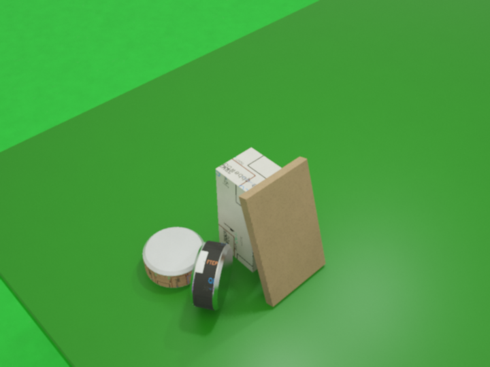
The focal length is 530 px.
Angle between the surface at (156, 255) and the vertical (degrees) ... 90°
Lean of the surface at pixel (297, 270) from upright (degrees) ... 18°
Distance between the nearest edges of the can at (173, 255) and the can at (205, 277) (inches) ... 0.2 in
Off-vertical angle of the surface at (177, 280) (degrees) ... 0°
